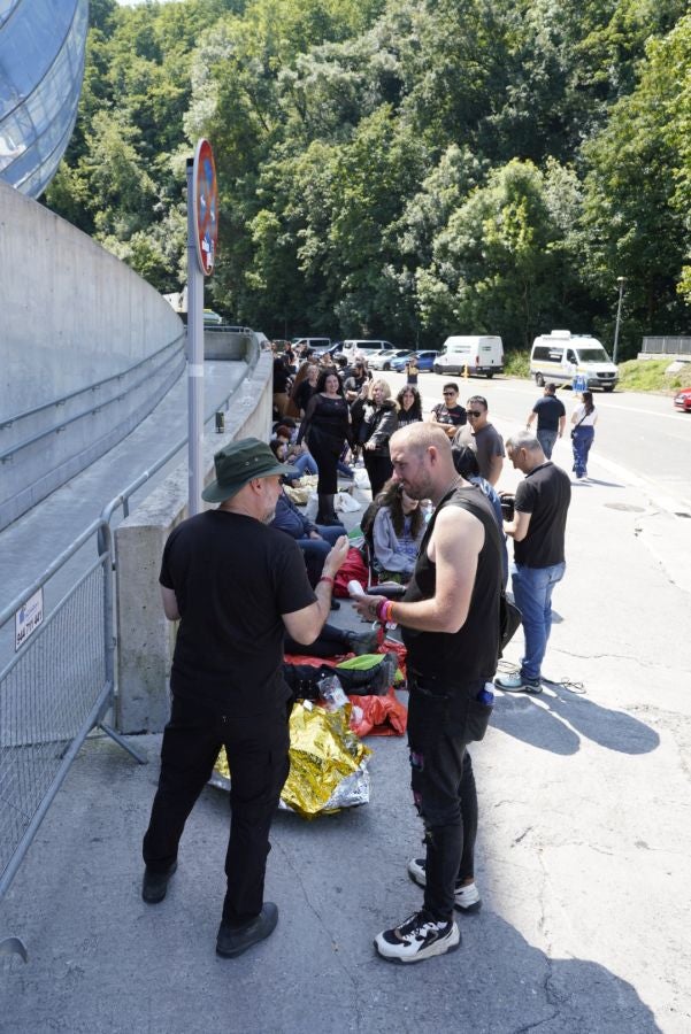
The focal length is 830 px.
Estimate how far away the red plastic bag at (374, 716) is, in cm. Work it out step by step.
Edges: (351, 713), (407, 713)
Physical size: about 32.5 cm
Apparent size = 407 - 351 = 56 px
Depth = focal length * physical size / apparent size = 830 * 32.5 / 56 = 481.7 cm
